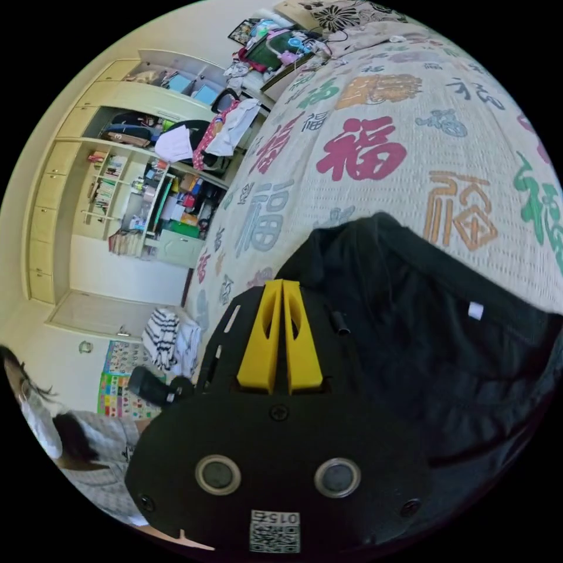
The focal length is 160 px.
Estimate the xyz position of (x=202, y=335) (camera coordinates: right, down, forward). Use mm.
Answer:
(-224, 139, 416)

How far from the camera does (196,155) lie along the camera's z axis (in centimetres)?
77.2

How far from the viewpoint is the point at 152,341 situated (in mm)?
376

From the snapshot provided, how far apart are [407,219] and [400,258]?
0.038 metres

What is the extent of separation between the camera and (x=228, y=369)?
0.203 feet

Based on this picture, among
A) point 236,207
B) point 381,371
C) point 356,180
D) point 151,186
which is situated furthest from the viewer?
point 151,186

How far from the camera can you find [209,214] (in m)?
2.002

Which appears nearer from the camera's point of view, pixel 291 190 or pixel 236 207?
pixel 291 190

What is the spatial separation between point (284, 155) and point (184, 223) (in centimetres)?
193.7

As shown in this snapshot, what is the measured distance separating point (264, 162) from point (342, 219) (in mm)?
305

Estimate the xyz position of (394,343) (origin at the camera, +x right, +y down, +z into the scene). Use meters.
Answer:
(0.085, 0.044, 0.104)

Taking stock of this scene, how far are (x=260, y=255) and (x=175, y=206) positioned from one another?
2013 mm

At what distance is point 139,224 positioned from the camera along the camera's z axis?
1369 millimetres

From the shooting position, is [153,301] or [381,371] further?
[153,301]

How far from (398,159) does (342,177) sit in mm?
69

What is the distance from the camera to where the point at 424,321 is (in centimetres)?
9.0

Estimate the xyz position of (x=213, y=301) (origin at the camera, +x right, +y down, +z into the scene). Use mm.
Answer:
(-167, 40, 379)

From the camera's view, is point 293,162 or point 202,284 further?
point 202,284

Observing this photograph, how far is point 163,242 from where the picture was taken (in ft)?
4.815

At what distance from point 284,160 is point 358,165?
0.173 meters

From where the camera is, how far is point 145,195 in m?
1.196

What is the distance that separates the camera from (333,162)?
0.175 meters

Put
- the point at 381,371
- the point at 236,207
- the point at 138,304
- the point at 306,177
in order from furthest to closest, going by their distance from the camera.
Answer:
the point at 138,304, the point at 236,207, the point at 306,177, the point at 381,371
